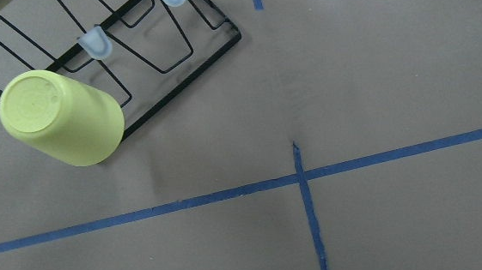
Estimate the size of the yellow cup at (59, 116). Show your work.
Real size ≈ 10.2 cm
Endpoints: (3, 93), (120, 141)
Apparent size = √((120 − 3)² + (141 − 93)²) = 126 px
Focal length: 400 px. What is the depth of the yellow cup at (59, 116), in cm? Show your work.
Distance from the camera = focal length × real size / apparent size = 400 × 10.2 / 126 = 32.4 cm
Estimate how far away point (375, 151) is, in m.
0.417
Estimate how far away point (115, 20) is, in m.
0.495
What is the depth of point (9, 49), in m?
0.511
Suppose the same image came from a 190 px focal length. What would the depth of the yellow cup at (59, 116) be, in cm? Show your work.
Distance from the camera = focal length × real size / apparent size = 190 × 10.2 / 126 = 15.4 cm
